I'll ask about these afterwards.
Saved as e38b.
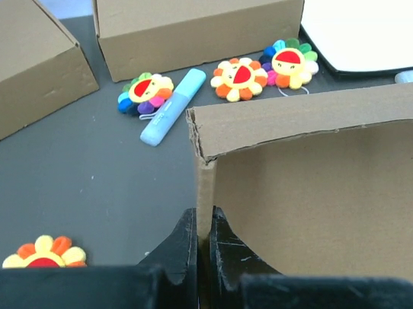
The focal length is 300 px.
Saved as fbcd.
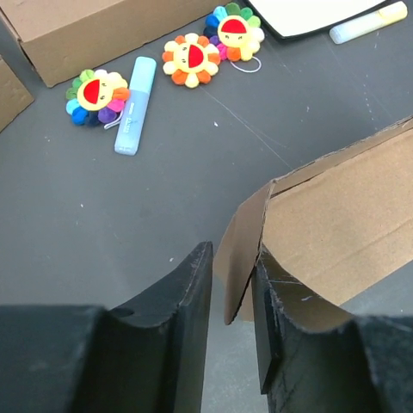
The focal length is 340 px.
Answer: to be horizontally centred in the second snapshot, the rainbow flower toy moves right.
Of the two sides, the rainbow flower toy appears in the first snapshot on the right.
